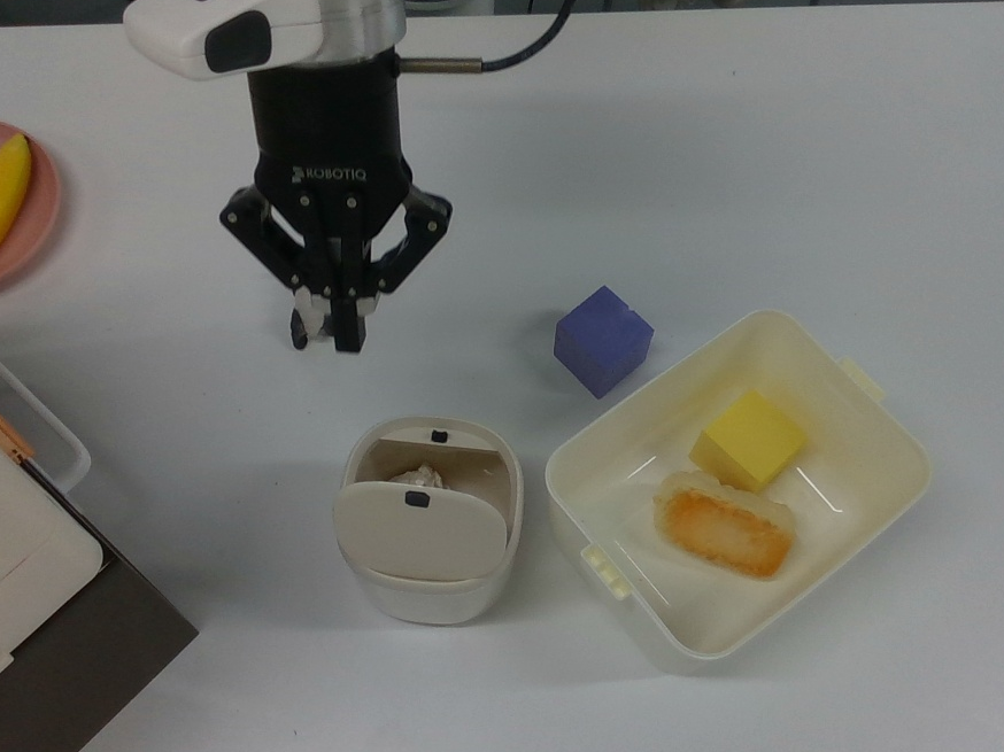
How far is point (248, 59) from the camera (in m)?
0.456
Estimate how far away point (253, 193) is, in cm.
56.0
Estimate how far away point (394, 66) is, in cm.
52.3
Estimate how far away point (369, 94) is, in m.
0.501
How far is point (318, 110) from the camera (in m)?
0.495
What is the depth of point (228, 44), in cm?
44.7
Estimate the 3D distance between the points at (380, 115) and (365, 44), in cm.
4.1
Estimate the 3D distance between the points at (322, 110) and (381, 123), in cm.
3.3
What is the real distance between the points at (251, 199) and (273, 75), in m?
0.084
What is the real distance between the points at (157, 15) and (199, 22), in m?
0.025
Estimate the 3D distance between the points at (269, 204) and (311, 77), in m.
0.098
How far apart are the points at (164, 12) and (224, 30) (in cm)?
3.2
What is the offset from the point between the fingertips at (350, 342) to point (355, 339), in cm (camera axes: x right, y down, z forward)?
0.5, -0.1, -1.5
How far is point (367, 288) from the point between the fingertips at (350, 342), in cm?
4.6
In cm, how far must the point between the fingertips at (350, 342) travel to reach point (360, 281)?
5.3
